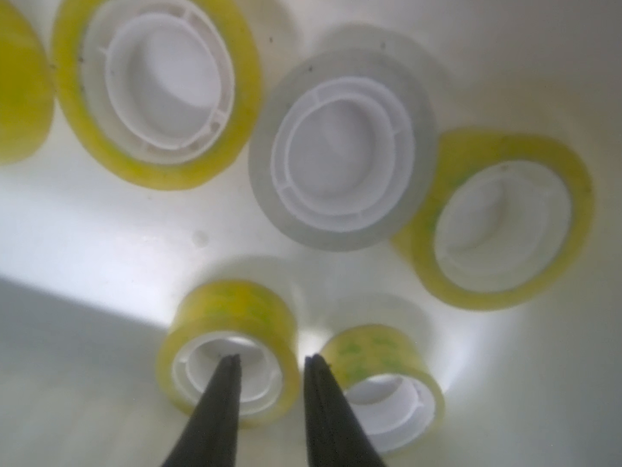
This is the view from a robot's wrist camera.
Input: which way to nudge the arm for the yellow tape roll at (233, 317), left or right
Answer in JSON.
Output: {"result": "left"}
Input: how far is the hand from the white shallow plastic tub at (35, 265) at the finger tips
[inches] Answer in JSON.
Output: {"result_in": 3.5}
